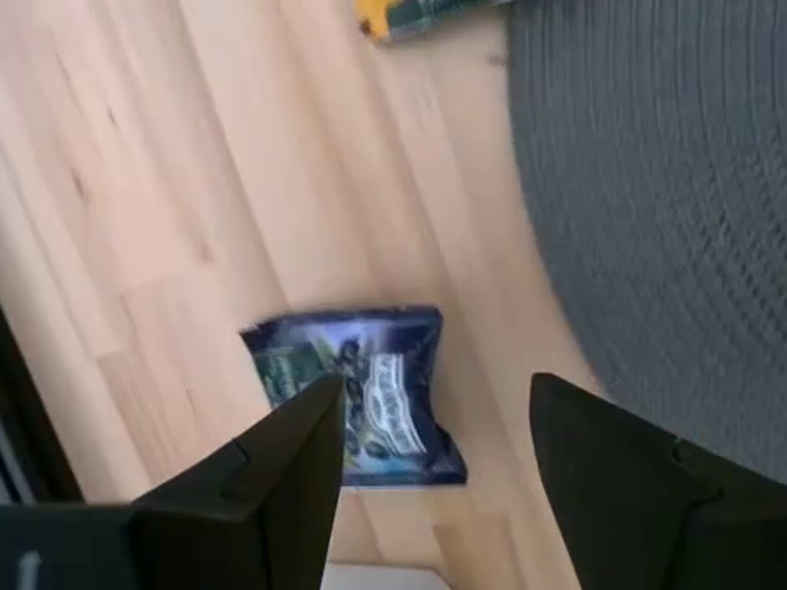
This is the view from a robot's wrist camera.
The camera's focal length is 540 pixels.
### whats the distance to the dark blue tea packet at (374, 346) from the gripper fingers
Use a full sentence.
Distance from the claw tips to the dark blue tea packet is estimated at 5.7 cm.

